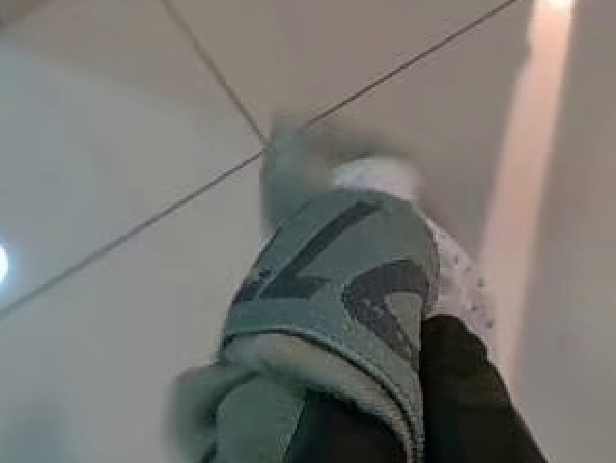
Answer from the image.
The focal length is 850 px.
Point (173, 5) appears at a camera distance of 98 centimeters.
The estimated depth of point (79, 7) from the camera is 100 centimeters.
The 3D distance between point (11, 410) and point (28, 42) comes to 43 centimeters.
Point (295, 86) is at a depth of 91 centimeters.
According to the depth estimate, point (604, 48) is 88 centimeters from the camera.
